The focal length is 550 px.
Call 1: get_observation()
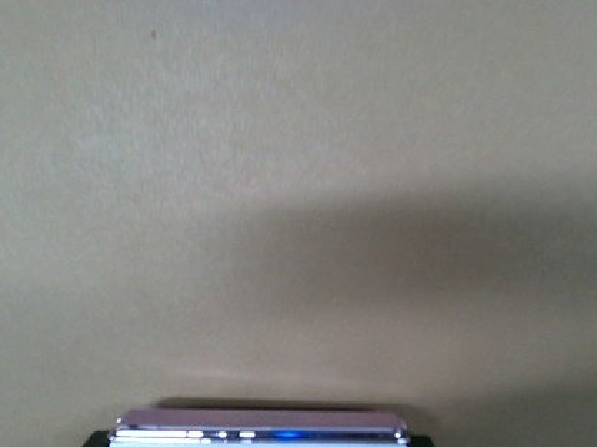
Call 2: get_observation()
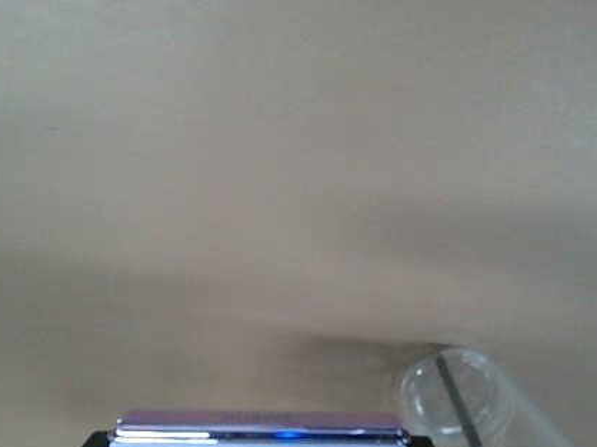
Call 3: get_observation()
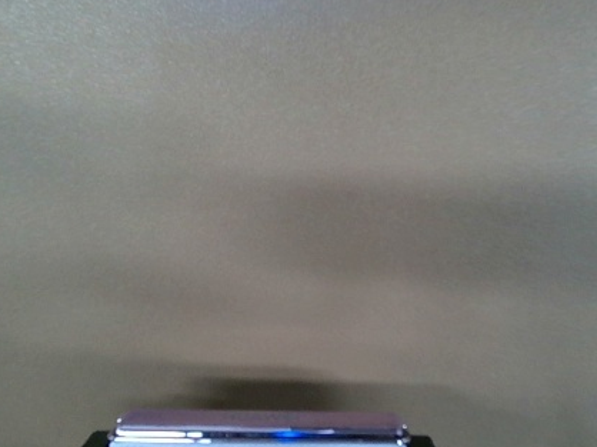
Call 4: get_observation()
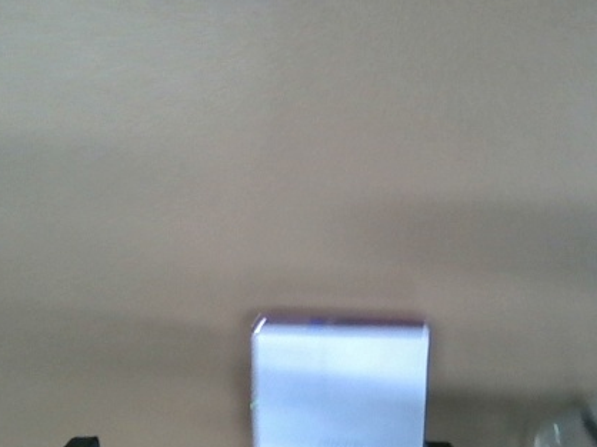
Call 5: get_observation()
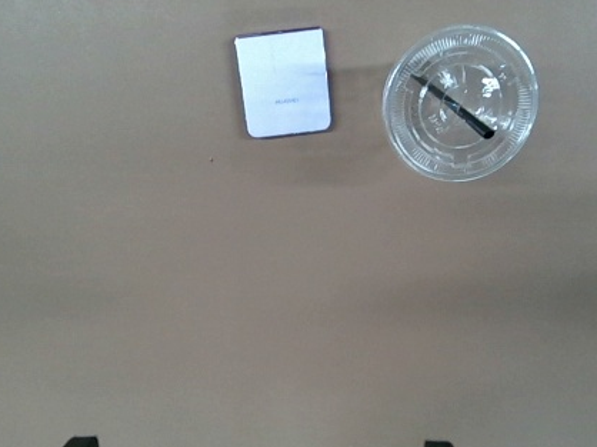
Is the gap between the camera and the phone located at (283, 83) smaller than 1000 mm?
Yes

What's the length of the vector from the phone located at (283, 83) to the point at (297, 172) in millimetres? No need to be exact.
80

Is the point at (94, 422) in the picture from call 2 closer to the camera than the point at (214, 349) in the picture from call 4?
No

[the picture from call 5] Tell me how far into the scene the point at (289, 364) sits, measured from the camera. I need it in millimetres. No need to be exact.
568

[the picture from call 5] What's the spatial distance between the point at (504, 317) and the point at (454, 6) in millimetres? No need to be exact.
297

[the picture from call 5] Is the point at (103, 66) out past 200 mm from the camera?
Yes

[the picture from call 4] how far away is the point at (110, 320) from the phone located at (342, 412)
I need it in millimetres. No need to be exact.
113

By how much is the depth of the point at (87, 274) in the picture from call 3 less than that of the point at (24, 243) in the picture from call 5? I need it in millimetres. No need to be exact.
372

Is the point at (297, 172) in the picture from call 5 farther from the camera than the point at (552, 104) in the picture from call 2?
Yes

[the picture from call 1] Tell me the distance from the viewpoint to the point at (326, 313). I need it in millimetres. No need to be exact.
146

